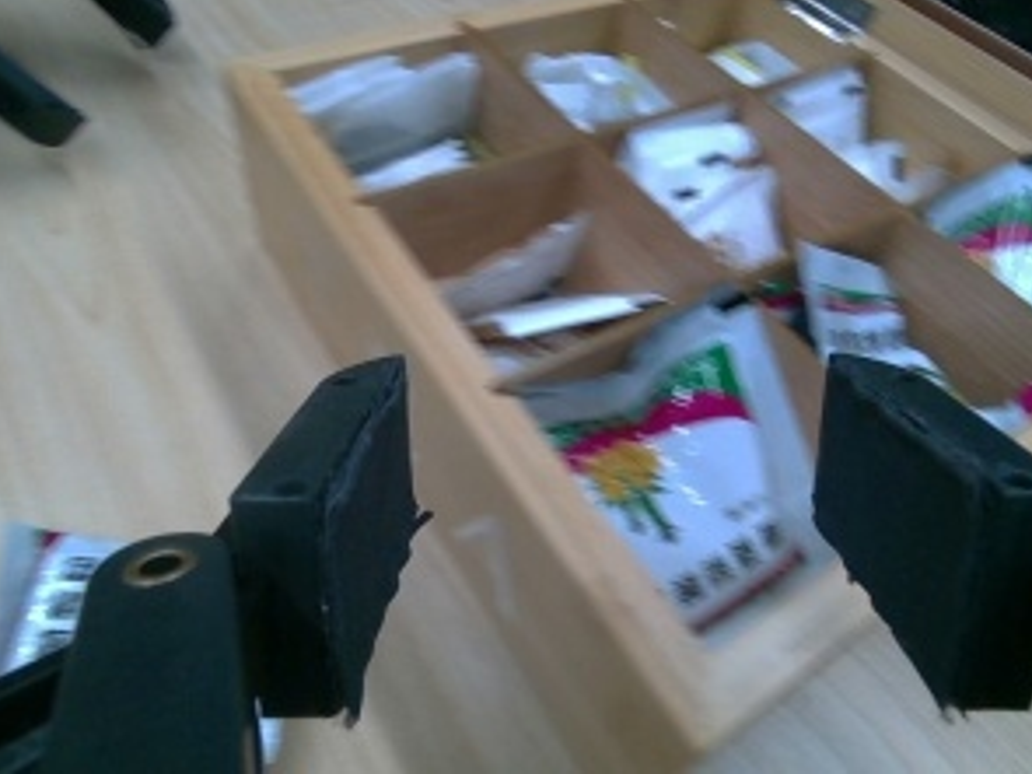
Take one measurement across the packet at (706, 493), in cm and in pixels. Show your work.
True size ≈ 6.7 cm
Edges: (637, 347), (754, 593)
Apparent size = sqrt((754 - 637)^2 + (593 - 347)^2) = 272 px
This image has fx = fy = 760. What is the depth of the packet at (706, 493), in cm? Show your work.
Distance = focal length * true size / apparent size = 760 * 6.7 / 272 = 18.7 cm
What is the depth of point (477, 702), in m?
0.19
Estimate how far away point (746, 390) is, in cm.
19.0
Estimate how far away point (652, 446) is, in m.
0.18
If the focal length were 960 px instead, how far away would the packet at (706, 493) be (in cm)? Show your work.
Distance = focal length * true size / apparent size = 960 * 6.7 / 272 = 23.6 cm
